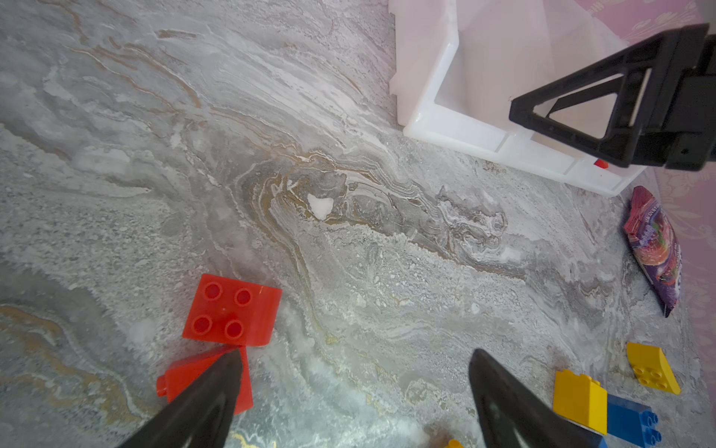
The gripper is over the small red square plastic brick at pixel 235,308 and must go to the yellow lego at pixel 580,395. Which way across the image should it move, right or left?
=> right
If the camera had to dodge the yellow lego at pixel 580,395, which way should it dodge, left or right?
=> left
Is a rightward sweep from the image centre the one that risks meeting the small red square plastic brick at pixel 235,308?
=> no
